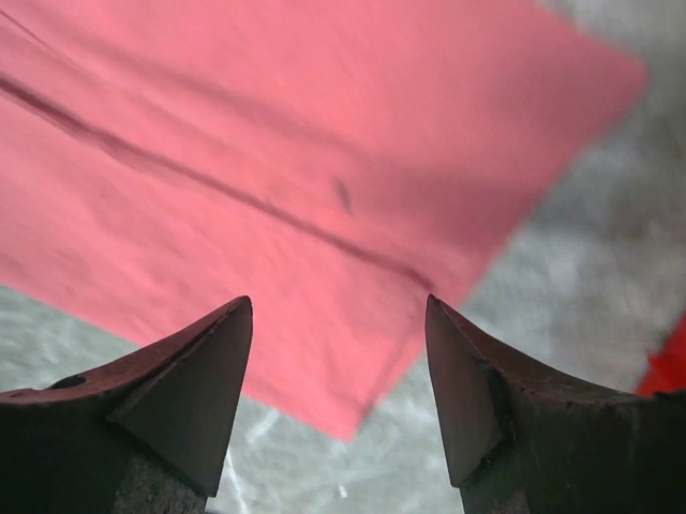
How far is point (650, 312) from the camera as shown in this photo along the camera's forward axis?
21.6 cm

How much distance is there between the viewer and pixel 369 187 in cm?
20.9

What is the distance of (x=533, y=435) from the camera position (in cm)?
5.8

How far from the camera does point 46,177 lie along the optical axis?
23.4 centimetres

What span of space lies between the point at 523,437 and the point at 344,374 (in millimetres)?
212

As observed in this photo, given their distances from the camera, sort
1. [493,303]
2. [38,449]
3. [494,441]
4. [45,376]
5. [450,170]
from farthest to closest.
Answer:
[45,376], [493,303], [450,170], [494,441], [38,449]

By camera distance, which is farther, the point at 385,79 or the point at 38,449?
the point at 385,79

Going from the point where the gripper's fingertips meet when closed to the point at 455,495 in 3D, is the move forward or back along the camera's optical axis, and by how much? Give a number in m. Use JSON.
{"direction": "back", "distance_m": 0.046}

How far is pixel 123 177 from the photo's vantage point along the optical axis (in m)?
0.227

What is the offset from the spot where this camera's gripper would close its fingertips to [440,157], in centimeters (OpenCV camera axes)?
(4.7, -6.4, 4.8)

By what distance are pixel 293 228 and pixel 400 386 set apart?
120 millimetres

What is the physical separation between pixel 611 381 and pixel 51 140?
338 millimetres

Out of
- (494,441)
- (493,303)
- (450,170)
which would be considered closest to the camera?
(494,441)

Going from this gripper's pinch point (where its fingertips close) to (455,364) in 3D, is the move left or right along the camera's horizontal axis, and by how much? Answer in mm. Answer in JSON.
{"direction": "right", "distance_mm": 31}

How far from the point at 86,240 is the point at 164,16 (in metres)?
0.139

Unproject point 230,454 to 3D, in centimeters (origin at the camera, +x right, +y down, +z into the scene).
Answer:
(-9.2, 15.3, 32.0)

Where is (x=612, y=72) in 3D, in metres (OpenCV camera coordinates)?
(0.107, -0.075, 0.171)

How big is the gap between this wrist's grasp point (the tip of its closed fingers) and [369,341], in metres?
0.108

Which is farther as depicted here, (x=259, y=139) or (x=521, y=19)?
(x=259, y=139)

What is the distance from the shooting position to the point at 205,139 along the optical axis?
0.211 metres

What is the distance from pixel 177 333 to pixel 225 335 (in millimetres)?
14

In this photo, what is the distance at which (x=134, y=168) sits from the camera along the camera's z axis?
0.735ft

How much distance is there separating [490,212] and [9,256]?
11.53 inches

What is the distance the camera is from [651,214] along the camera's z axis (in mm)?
194

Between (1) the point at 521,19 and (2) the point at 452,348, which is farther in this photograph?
(1) the point at 521,19

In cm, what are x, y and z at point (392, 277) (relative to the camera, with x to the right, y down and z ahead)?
(2.2, 1.3, 23.0)

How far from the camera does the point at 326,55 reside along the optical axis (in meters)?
0.185
